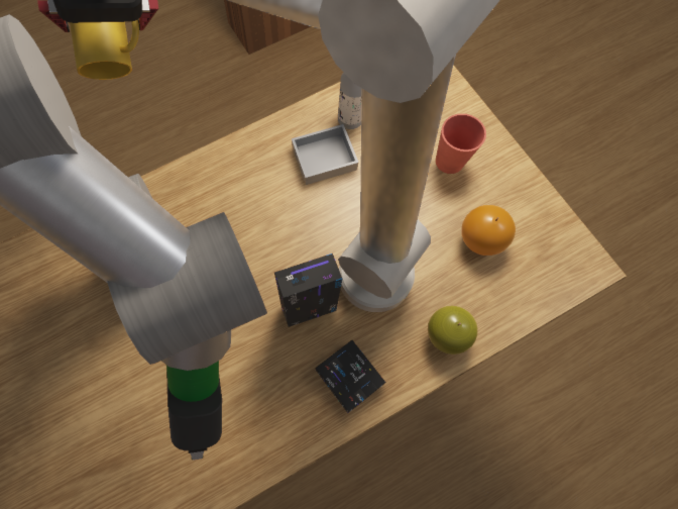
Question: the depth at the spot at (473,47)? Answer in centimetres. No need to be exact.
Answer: That's 223 cm.

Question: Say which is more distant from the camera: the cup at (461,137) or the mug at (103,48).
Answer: The more distant is the cup.

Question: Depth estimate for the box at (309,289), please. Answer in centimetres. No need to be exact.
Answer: Somewhere near 68 cm.

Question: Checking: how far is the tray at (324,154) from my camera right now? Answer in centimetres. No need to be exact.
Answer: 96 cm, roughly.

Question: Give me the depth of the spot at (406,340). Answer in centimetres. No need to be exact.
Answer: I'd say 85 cm.

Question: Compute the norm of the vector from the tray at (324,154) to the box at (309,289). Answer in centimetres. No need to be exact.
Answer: Roughly 36 cm in a straight line.

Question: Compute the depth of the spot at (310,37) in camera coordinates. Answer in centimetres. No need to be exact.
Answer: Close to 221 cm.

